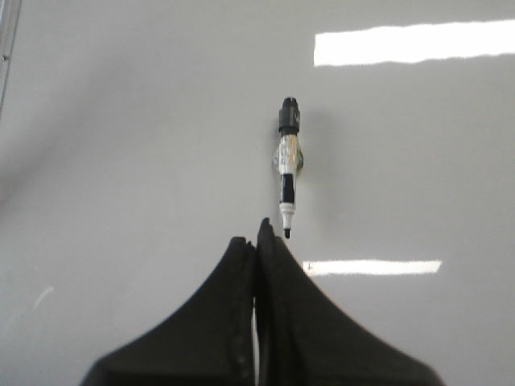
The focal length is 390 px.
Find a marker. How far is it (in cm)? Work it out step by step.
Pixel: (288, 158)
Endpoints: (288, 97), (288, 238)
Span in the image = 238 - 97 = 141 px
True span ≈ 13.9 cm
Depth = focal length * true span / span in the image = 390 * 13.9 / 141 = 38.4 cm
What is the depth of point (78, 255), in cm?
37.8
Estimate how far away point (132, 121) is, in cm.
41.8
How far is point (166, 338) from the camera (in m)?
0.066
